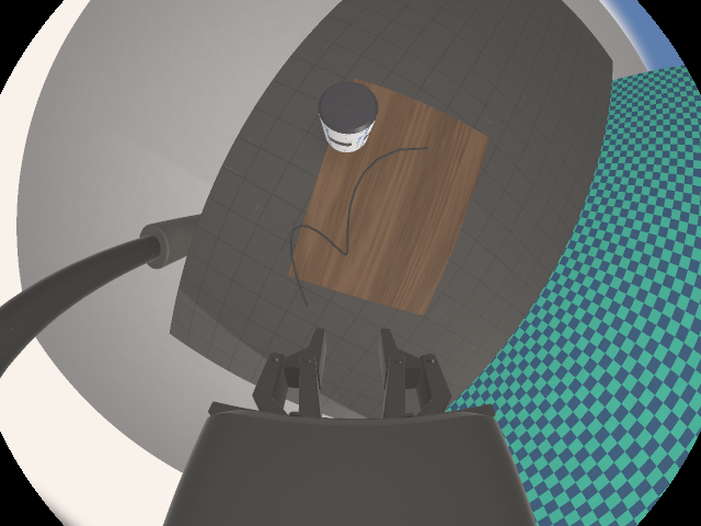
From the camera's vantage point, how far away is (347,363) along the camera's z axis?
45.1 cm

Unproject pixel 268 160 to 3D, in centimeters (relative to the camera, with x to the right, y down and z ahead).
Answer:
(-13.0, -16.3, 34.7)

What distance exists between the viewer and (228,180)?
352mm

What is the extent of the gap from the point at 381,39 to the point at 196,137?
120.2 cm

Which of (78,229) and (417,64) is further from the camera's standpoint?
(78,229)

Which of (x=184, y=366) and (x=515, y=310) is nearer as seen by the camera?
(x=515, y=310)

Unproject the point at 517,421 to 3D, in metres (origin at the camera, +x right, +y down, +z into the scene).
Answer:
(0.374, 0.355, 0.368)

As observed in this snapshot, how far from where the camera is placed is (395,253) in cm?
39.4

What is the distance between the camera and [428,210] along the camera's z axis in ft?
1.233

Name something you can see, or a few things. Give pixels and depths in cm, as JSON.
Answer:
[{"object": "can", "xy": [347, 115], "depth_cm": 22.5}]

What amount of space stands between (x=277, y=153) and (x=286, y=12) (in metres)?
1.388

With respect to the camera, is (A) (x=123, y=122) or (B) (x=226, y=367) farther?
(A) (x=123, y=122)

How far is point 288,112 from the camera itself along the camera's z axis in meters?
0.326

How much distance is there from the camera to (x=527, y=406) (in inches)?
14.57

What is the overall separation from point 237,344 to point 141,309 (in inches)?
61.77

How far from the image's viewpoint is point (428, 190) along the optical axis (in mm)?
366

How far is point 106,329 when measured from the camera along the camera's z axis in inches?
52.88

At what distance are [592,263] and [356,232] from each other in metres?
0.566
